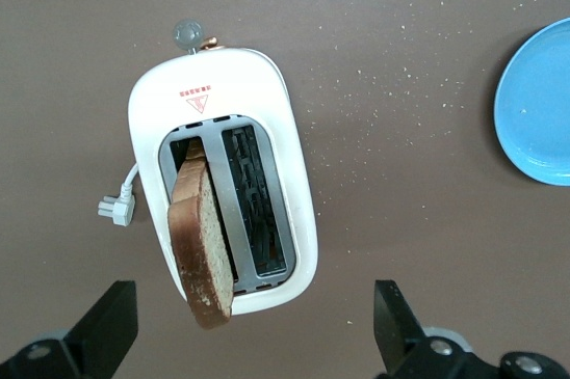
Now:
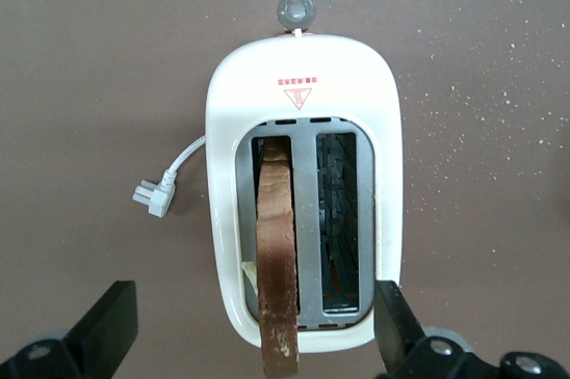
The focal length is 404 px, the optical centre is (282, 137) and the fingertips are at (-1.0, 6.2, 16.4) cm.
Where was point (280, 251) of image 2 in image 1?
[187, 224]
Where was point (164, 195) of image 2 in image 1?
[124, 206]
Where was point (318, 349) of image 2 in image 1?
[259, 307]
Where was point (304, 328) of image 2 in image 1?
[244, 292]
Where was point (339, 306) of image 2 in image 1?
[272, 270]
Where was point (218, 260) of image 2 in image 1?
[162, 247]
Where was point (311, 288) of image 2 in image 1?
[243, 257]
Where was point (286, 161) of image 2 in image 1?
[203, 157]
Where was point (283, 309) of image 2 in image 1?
[196, 268]
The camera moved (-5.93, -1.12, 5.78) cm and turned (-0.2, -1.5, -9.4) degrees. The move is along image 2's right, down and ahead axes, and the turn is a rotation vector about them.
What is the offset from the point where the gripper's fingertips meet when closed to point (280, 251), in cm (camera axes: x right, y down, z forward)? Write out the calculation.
Match in image 1: (187, 224)
Lens distortion: small
Without the rotation = (187, 224) rotated by (0.2, 1.5, 9.4) degrees = (185, 206)
Parallax in x = 185 - 280 = -95 px
Pixels from centre = 185 - 282 = -97 px
Depth = (focal length * move right - pixels from centre * move ahead) / parallax = (404 * (-5.93) - (-97) * 5.78) / (-95) = (-2395.72 - (-560.66)) / (-95) = -1835.06 / (-95) = 19.3 cm
Right of the camera = (x - centre x) * depth / focal length = (280 - 282) * 19.3 / 404 = -0.1 cm
Down from the camera = (y - centre y) * depth / focal length = (251 - 137) * 19.3 / 404 = 5.4 cm
From the fingertips = (right, down, depth) - fingertips = (-0.1, 5.4, 19.3) - (-1.0, 6.2, 16.4) = (0.9, -0.8, 2.9) cm
Is that point where the fingertips would close? no
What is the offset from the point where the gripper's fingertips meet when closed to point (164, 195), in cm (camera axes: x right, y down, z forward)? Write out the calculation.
Match in image 1: (124, 206)
Lens distortion: small
Without the rotation = (124, 206) rotated by (0.2, 1.5, 9.4) degrees = (127, 178)
Parallax in x = 127 - 164 = -37 px
Pixels from centre = 127 - 282 = -155 px
Depth = (focal length * move right - pixels from centre * move ahead) / parallax = (404 * (-5.93) - (-155) * 5.78) / (-37) = (-2395.72 - (-895.9)) / (-37) = -1499.82 / (-37) = 40.5 cm
Right of the camera = (x - centre x) * depth / focal length = (164 - 282) * 40.5 / 404 = -11.8 cm
Down from the camera = (y - centre y) * depth / focal length = (195 - 137) * 40.5 / 404 = 5.8 cm
From the fingertips = (right, down, depth) - fingertips = (-11.8, 5.8, 40.5) - (-1.0, 6.2, 16.4) = (-10.8, -0.4, 24.1) cm
Is that point where the fingertips would close? no
